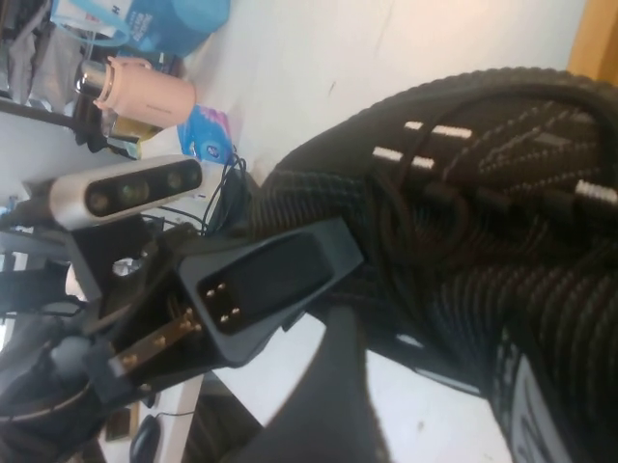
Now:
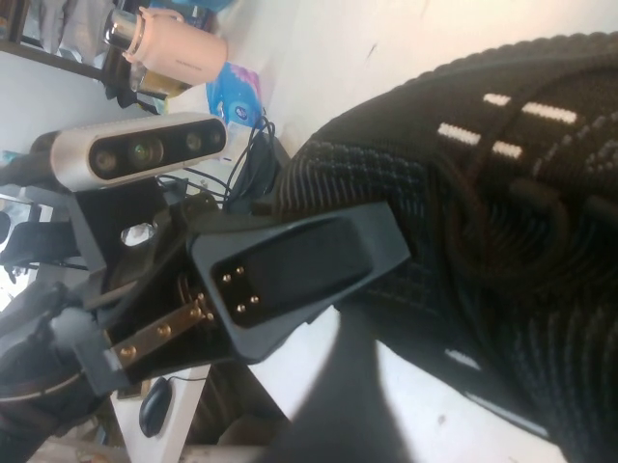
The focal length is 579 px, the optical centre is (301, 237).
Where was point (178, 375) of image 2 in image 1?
[166, 411]
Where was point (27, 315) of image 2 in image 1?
[30, 347]
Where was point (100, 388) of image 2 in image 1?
[107, 394]
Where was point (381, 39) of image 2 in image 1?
[339, 76]
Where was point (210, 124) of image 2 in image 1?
[188, 164]
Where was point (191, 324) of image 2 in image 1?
[182, 335]
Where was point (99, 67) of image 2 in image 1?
[70, 114]
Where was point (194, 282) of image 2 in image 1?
[182, 298]
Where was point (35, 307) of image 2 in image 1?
[37, 339]
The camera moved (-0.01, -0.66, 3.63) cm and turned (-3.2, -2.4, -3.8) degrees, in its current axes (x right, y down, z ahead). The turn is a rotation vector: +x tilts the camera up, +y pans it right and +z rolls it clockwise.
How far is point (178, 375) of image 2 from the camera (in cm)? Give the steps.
In image 1: (166, 411)
Lens distortion: small
Without the rotation = (166, 411) rotated by (3.2, 2.4, 3.8) degrees = (183, 367)
Parallax in y = 367 - 375 = -8 px, too small to triangulate
Estimated depth: about 101.6 cm
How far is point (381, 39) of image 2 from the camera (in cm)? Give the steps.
In image 1: (339, 76)
Lens distortion: small
Without the rotation = (339, 76) rotated by (3.2, 2.4, 3.8) degrees = (376, 44)
Parallax in x = 376 - 381 = -5 px, too small to triangulate
Estimated depth: about 65.5 cm
